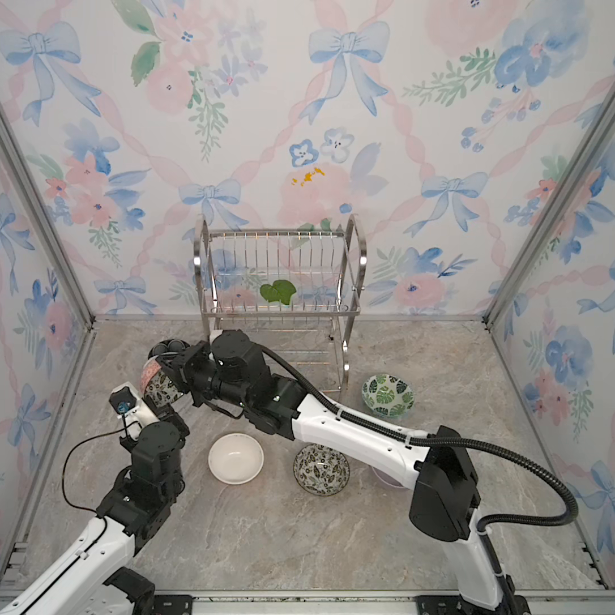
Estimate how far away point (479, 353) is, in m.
1.15
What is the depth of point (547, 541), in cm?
84.8
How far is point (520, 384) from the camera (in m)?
1.15
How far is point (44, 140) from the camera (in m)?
0.89
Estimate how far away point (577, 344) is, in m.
0.93
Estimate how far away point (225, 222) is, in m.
1.04
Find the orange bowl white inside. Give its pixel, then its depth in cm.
(236, 458), 93.1 cm
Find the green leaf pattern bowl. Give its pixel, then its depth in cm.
(386, 394), 105.4 cm
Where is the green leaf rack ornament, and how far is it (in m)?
(281, 289), 0.903 m
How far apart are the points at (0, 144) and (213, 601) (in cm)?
98.6
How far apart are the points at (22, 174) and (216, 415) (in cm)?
67.7
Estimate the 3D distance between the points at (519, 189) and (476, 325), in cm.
38.7
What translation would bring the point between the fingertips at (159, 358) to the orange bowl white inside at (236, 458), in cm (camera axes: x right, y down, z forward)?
12.4, 21.9, 17.7
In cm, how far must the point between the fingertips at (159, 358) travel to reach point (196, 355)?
10.9
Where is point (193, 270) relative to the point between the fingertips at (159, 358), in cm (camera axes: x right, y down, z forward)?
5.4, -16.4, 4.2
